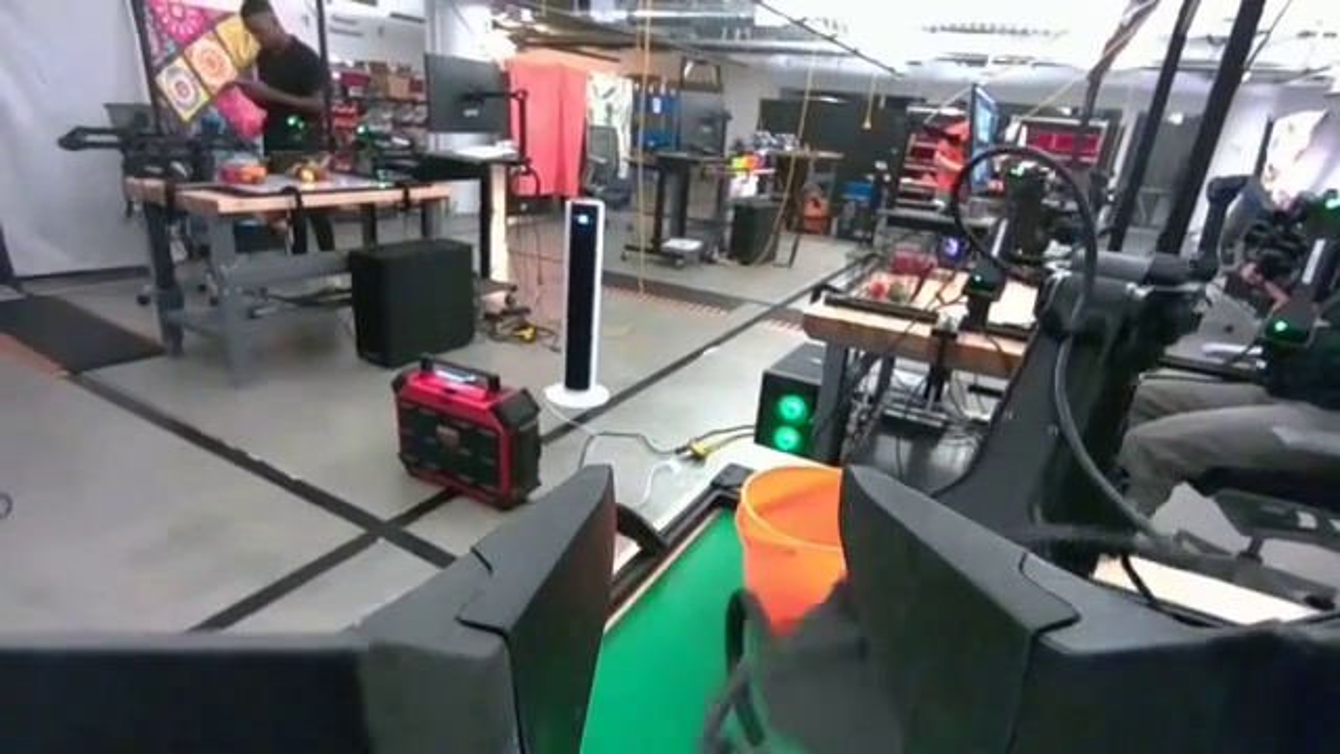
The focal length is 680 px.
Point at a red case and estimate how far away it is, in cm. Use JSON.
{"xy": [465, 428], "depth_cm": 221.6}
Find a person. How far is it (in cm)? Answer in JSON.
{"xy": [283, 84], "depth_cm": 374.0}
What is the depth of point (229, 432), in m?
2.663
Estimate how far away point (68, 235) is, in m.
4.014
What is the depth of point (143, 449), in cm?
249.6
